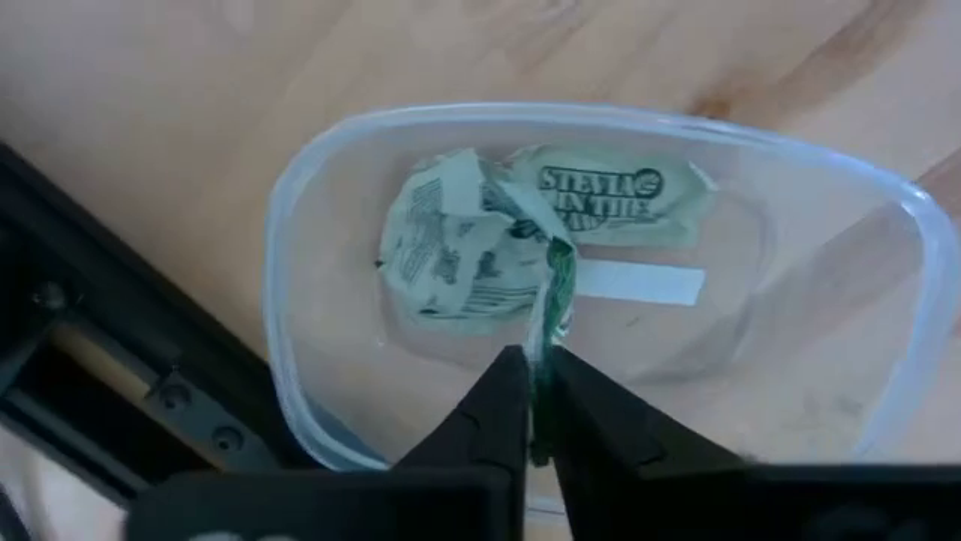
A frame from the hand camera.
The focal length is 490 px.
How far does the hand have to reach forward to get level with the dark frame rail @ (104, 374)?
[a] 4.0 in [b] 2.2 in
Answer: b
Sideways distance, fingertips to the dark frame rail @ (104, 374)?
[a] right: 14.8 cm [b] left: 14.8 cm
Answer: b
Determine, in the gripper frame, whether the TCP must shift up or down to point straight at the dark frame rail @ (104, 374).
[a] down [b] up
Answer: a
